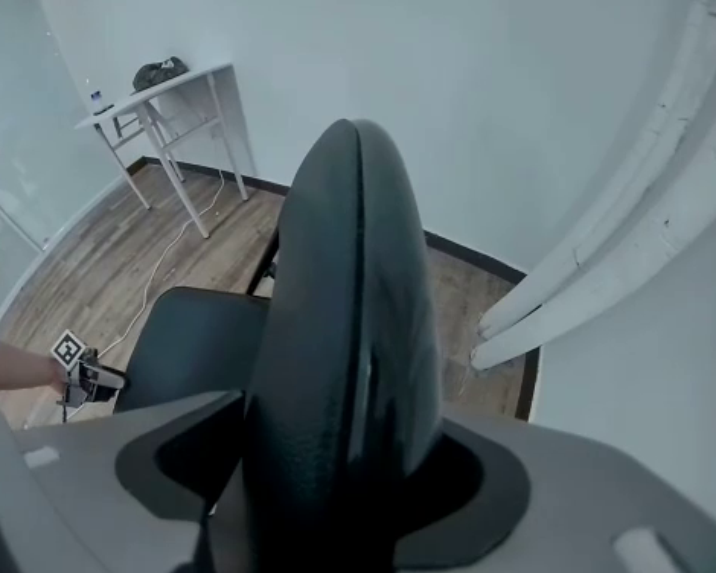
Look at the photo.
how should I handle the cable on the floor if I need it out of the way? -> Lift it gently and lay it along the wall, without yanking it or pulling on the plug.
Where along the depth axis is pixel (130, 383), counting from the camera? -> 32.4 cm
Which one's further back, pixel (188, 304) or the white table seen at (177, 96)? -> The white table seen at (177, 96)
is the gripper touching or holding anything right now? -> Looks like the black chair in front of it
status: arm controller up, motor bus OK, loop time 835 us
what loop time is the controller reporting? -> The reported loop time is 835 us.
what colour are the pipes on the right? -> White
